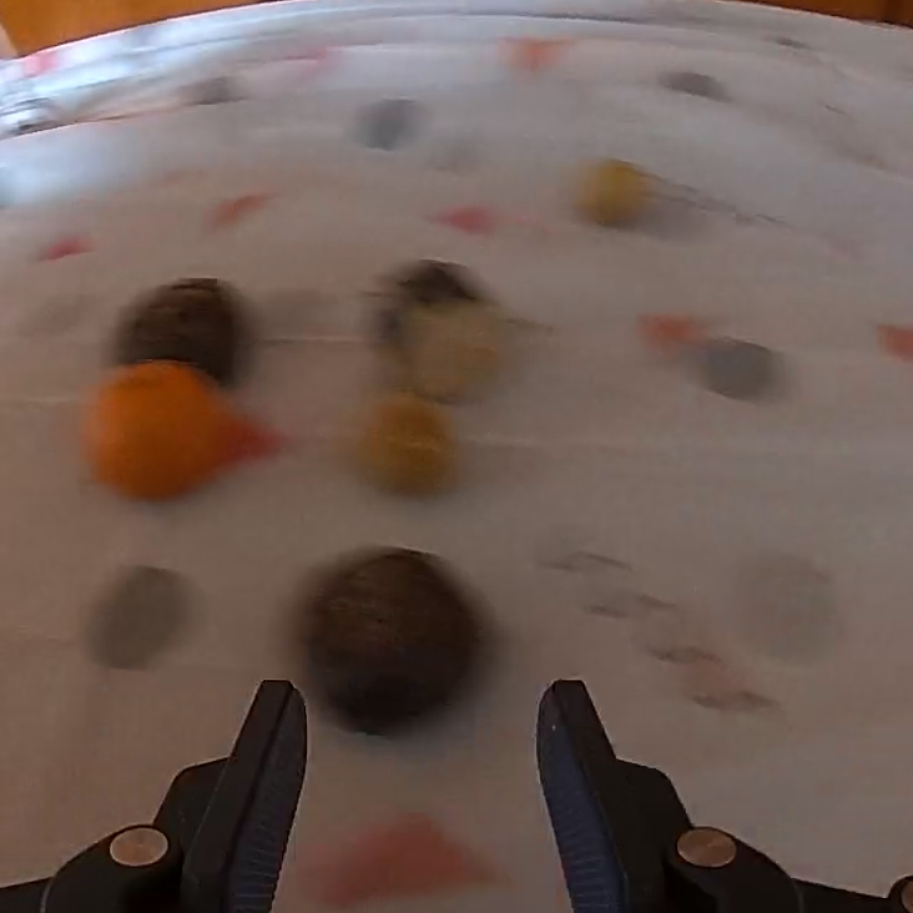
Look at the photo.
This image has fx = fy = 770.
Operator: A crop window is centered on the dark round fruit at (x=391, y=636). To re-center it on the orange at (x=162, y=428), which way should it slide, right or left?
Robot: left
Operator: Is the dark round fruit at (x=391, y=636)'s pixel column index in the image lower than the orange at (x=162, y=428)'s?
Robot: no
